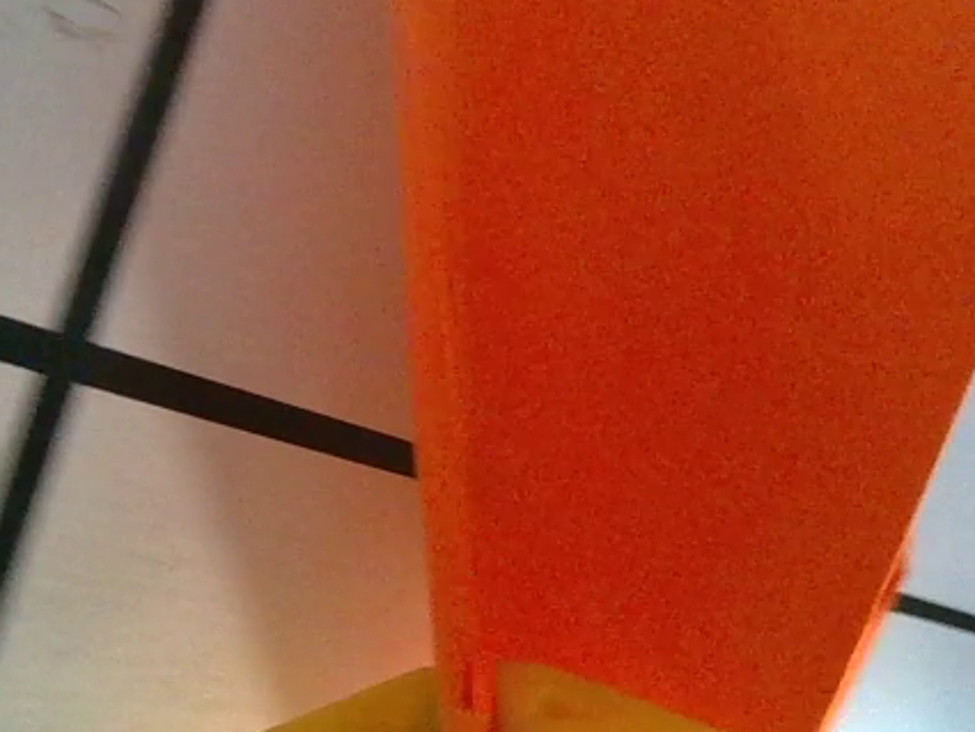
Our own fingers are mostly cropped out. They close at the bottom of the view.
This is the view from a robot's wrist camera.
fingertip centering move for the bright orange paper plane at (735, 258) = Right 36 millimetres, then up 32 millimetres
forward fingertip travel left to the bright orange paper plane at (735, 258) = 50 millimetres
